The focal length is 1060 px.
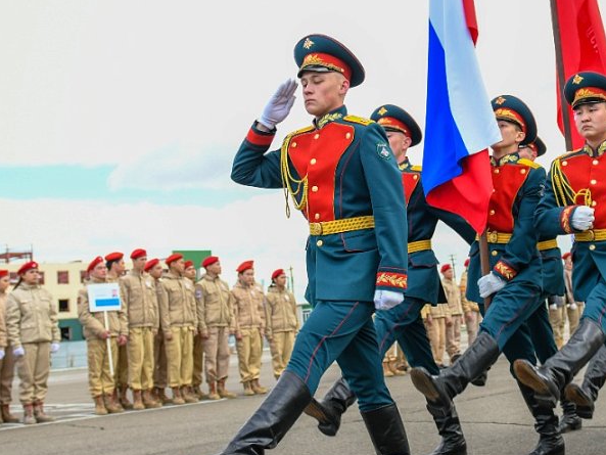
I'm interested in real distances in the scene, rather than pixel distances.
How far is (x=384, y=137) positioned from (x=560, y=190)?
159cm

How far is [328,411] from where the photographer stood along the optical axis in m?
5.26

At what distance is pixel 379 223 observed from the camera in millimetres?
4960

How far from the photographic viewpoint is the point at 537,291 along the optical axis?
6.30 meters

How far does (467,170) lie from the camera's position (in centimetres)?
679

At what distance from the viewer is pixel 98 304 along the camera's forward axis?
14237 millimetres

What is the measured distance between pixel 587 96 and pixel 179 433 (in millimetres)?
5538

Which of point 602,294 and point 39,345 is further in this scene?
point 39,345

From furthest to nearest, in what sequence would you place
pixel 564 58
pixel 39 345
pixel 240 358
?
pixel 240 358 → pixel 39 345 → pixel 564 58

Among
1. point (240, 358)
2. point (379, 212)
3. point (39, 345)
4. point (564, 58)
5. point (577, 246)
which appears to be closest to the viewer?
point (379, 212)

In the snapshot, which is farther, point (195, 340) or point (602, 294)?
point (195, 340)

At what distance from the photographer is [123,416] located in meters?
13.3

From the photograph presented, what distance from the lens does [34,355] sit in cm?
1415

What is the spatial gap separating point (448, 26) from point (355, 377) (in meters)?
3.23

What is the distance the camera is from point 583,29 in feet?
30.0

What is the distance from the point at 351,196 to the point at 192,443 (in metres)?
4.51

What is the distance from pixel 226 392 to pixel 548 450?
10.2 meters

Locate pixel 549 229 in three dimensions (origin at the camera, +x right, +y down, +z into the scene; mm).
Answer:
(1482, 14, 6295)

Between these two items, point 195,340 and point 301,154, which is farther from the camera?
point 195,340

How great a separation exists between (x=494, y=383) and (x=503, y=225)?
18.0ft

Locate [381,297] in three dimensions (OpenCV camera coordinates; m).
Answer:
(0.36, 0.31, 4.82)

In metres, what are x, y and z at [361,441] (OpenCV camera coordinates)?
(0.45, 1.61, 8.16)

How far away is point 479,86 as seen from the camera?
702cm
